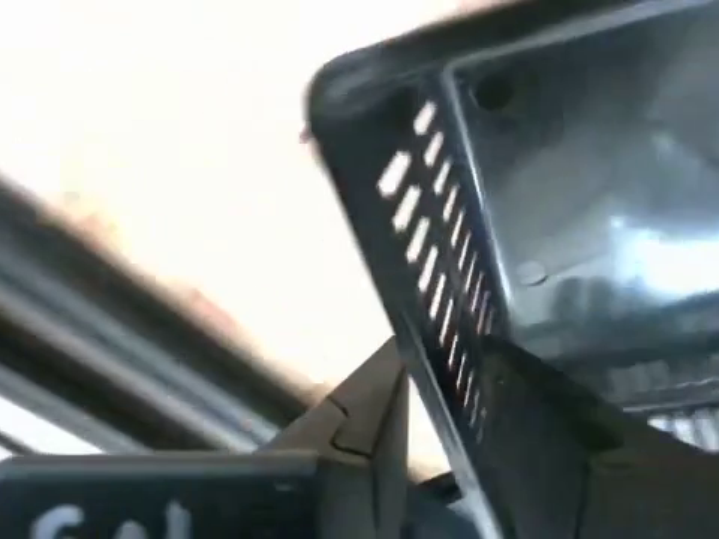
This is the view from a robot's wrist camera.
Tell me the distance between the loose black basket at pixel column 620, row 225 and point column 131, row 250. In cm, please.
14.4 cm
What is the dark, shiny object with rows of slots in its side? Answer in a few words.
A plastic basket or tray
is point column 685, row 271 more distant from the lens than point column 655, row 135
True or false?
True
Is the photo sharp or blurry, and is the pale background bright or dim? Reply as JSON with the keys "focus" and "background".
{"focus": "blurry", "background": "bright"}
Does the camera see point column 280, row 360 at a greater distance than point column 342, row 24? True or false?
True
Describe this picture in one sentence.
A blurry, tilted close-up shows a dark plastic container with slotted sides on a bright white surface, with dark gripper parts along the bottom edge.
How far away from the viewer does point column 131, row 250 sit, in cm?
15.6 cm
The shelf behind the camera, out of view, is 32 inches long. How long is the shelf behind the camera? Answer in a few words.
32 inches
